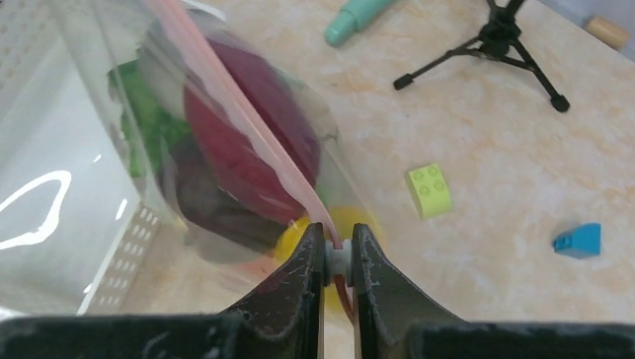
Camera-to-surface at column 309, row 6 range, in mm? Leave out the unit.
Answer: 503
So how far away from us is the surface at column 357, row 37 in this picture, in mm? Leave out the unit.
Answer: 491
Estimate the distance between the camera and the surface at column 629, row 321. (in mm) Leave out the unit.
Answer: 398
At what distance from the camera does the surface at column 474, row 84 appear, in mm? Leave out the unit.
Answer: 476
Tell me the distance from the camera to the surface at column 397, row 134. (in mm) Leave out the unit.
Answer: 455
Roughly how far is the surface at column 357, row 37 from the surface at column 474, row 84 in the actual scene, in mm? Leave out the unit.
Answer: 145
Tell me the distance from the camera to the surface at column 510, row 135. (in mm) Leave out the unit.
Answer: 457
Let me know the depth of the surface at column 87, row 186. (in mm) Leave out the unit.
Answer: 429
